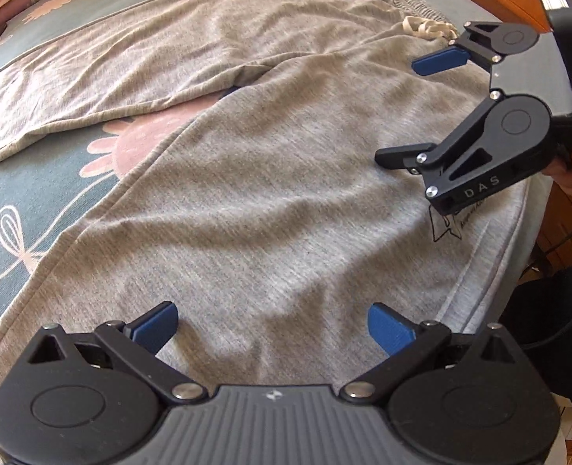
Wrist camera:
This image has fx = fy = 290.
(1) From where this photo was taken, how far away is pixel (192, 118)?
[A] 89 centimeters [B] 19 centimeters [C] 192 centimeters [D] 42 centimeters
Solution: [B] 19 centimeters
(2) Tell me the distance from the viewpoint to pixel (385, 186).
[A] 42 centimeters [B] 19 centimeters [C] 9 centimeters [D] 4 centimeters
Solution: [B] 19 centimeters
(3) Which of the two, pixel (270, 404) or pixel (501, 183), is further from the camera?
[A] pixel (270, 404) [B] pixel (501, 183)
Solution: [B] pixel (501, 183)
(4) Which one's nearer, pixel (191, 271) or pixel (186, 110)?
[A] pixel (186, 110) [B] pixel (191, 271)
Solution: [B] pixel (191, 271)
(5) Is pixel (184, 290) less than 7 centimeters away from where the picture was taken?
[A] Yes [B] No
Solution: [B] No
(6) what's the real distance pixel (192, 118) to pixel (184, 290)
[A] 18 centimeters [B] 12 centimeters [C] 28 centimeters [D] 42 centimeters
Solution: [B] 12 centimeters
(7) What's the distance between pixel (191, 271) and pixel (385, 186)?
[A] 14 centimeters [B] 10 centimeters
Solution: [A] 14 centimeters
